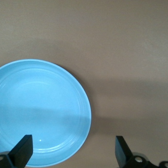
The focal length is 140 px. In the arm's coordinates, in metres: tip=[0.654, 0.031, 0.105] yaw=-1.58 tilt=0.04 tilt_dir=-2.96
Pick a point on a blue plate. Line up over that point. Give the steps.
Blue plate: pixel (33, 111)
Where the gripper would land: (77, 112)
Gap right in the picture ~ -0.082 m
Gap up in the picture ~ 0.002 m
Picture right, in the arm's axes = (cos(yaw), sin(yaw)) = (cos(-1.58), sin(-1.58)) = (-0.009, -1.000)
Picture up, in the arm's axes = (-sin(yaw), cos(yaw)) = (1.000, -0.009)
Move = gap right * picture right + gap up * picture up = -0.082 * (-0.009, -1.000) + 0.002 * (1.000, -0.009) = (0.003, 0.082) m
Target = tip + move = (0.654, 0.031) + (0.003, 0.082) = (0.657, 0.113) m
Distance to move = sqrt(0.003**2 + 0.082**2) = 0.082 m
Lined up before the move (within 0.02 m)? 0.082 >= 0.02, so no
